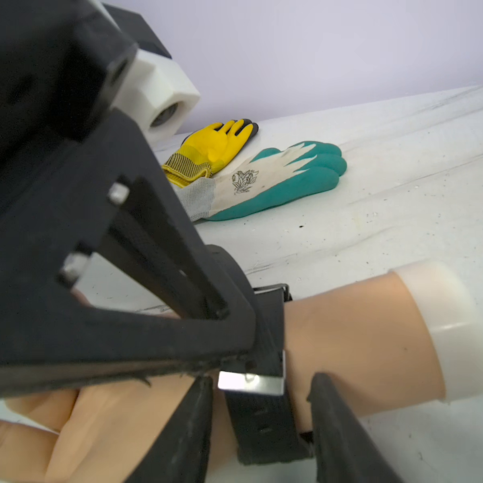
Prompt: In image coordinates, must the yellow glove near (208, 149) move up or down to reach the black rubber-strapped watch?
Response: down

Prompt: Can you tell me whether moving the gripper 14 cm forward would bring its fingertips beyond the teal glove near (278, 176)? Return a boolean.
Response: False

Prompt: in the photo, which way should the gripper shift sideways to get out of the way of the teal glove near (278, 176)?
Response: left

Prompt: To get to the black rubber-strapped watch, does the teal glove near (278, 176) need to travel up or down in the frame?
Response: down

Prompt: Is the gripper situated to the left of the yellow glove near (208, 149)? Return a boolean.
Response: False

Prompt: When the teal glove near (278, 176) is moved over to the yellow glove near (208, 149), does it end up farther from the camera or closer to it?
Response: farther

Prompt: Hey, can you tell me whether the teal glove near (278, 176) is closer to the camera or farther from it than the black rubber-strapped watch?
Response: farther

